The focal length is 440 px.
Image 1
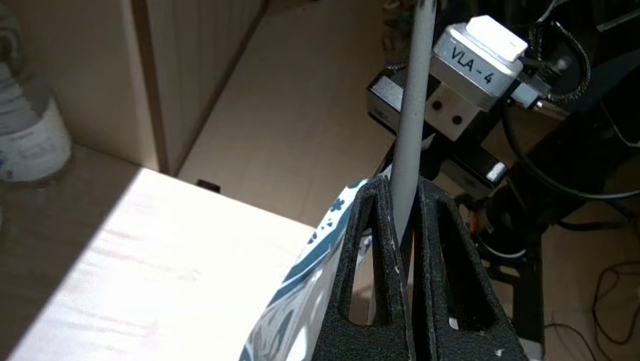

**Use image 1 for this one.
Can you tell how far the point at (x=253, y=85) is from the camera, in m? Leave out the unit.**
1.64

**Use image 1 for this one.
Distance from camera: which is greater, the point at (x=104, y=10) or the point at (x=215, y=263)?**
point at (x=215, y=263)

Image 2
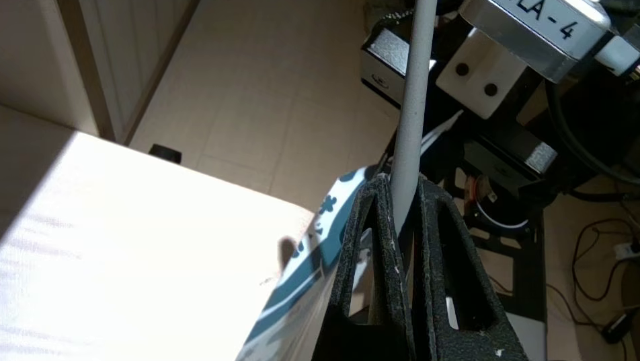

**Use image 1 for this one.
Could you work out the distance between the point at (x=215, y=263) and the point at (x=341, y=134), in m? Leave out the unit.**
1.24

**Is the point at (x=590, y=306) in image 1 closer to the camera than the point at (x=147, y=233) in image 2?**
Nope.

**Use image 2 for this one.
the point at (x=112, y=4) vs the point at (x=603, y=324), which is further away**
point at (x=603, y=324)

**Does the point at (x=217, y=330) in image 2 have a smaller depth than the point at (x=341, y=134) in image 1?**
Yep.

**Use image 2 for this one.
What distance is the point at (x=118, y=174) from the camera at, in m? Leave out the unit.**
0.34

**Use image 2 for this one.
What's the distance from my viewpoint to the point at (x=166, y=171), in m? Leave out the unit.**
0.35

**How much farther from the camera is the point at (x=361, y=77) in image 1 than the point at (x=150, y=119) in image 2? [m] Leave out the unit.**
0.53

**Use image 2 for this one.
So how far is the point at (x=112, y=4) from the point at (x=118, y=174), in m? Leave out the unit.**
0.67

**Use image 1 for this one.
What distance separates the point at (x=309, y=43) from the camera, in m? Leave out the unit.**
1.85

